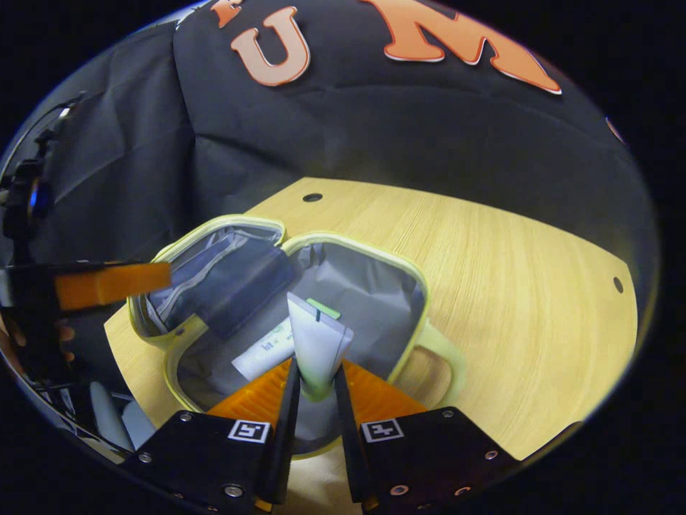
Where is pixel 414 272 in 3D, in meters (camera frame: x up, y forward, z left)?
(-0.019, 0.261, -0.085)

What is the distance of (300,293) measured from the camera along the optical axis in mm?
323

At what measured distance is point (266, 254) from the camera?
0.977ft

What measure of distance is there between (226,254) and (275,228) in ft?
0.331

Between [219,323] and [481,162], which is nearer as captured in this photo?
[219,323]

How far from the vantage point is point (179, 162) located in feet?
1.910

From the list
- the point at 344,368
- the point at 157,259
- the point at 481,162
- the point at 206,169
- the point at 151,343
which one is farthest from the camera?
the point at 206,169

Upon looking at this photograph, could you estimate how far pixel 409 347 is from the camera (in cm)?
19.4

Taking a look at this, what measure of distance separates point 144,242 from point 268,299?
68.1cm

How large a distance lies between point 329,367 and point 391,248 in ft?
1.021

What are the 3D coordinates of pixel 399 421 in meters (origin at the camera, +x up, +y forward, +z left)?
(-0.071, 0.066, -0.025)

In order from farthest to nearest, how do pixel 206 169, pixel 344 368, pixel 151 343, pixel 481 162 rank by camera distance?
pixel 206 169 > pixel 481 162 > pixel 151 343 > pixel 344 368

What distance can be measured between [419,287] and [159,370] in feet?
1.280

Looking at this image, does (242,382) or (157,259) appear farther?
(157,259)

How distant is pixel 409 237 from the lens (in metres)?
0.424

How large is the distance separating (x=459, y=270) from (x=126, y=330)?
0.629m

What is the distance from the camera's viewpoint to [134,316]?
20.8 cm

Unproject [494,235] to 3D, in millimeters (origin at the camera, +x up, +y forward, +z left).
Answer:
(53, 401, -316)

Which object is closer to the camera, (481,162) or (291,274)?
(291,274)

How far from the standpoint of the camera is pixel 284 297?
30.8cm

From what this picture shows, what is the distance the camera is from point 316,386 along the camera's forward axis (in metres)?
0.131

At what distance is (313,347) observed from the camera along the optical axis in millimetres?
120

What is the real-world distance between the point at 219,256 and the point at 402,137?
48.1 cm
